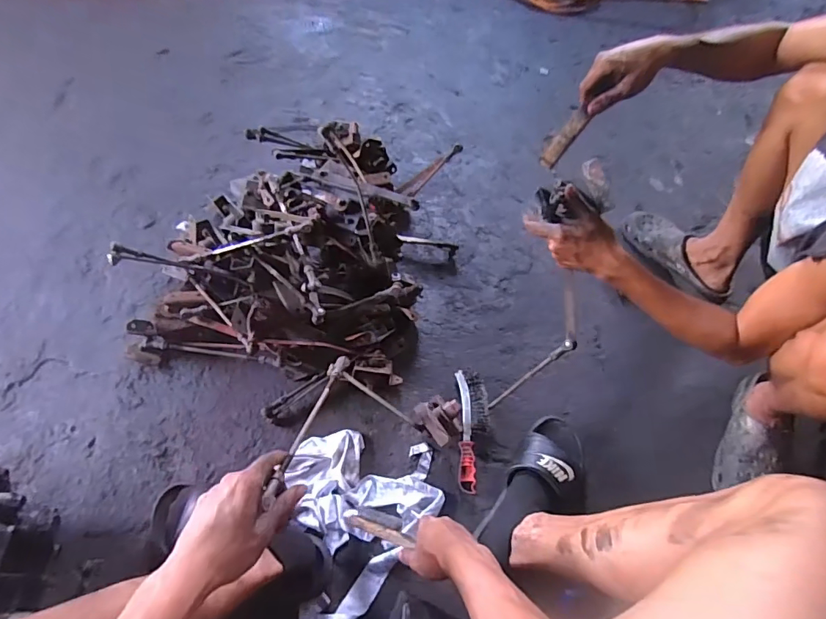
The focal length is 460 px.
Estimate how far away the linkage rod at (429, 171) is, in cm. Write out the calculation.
Opposite edges: (400, 193), (462, 146)
Real span: about 18.5 cm
Apparent span = sqrt((462 - 400)^2 + (193 - 146)^2) = 78 px
Depth = focal length * real span / apparent span = 460 * 18.5 / 78 = 109.1 cm
